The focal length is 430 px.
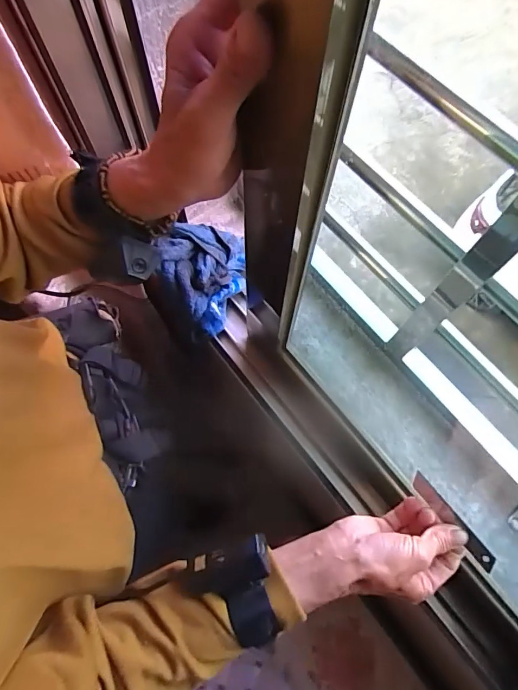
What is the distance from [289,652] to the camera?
93.3cm

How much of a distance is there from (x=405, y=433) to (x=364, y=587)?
0.272 metres

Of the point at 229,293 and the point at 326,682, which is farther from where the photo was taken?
the point at 326,682

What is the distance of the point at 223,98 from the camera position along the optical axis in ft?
0.690

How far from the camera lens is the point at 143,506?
2.828ft

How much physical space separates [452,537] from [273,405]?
256 millimetres

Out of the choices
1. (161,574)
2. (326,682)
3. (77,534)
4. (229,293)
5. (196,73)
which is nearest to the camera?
(196,73)

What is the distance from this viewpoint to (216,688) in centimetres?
84.1

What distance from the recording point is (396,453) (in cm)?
59.9

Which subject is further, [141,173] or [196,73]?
[141,173]

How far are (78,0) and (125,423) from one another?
415 mm

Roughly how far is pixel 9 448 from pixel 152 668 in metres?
0.214

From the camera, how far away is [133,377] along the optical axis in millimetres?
558

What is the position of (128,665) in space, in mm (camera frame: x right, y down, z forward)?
(-101, 246, 346)

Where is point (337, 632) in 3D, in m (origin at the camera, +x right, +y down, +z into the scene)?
(0.161, 0.591, 0.931)

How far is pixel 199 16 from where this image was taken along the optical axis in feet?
0.675

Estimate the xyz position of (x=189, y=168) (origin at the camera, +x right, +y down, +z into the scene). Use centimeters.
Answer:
(-4.2, -10.5, 24.9)

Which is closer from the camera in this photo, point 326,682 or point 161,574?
point 161,574

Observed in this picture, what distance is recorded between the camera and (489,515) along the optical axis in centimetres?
58.5

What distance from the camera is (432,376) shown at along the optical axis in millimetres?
607

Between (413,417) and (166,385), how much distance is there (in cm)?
48.5

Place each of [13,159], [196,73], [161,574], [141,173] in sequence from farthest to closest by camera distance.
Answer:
[161,574] > [13,159] > [141,173] > [196,73]

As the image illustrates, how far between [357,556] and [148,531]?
574 millimetres
